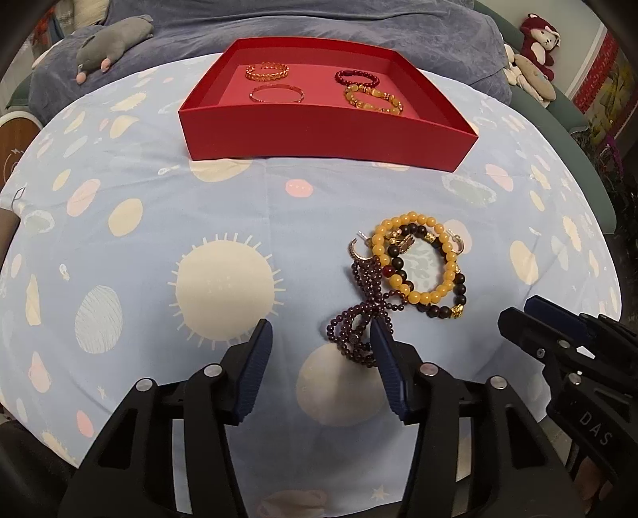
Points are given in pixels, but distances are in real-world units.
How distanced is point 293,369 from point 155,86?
416 millimetres

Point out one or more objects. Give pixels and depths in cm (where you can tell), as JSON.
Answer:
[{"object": "dark brown bead bracelet", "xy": [460, 285]}, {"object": "purple bead strand", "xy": [359, 318]}, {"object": "light blue planet-print cloth", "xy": [119, 238], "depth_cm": 13.4}, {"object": "red tray", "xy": [327, 132], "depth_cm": 16.2}, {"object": "blue-covered sofa", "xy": [319, 24]}, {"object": "yellow bead bracelet", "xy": [419, 297]}]

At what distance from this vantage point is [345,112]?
0.479 ft

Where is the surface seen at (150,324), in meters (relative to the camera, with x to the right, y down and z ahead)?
(-0.099, 0.039, 0.116)

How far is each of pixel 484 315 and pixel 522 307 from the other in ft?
0.17

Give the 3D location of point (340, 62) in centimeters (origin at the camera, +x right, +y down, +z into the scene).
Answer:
(3.2, -29.7, 28.4)

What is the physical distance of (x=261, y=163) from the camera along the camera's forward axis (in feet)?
0.58

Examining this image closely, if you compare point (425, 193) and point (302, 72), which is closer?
point (425, 193)

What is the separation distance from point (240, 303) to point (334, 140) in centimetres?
13.2

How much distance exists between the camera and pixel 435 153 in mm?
183

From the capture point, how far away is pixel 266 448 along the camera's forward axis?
9.7 cm

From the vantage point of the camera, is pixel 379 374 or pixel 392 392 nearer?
pixel 392 392

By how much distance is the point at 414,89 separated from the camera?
0.24m

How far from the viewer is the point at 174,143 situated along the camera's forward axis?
0.584 ft

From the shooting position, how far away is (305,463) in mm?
95

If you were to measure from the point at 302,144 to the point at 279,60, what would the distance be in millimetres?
235

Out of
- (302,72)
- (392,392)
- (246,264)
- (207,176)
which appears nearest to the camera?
(392,392)

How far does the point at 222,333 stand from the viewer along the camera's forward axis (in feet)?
0.40
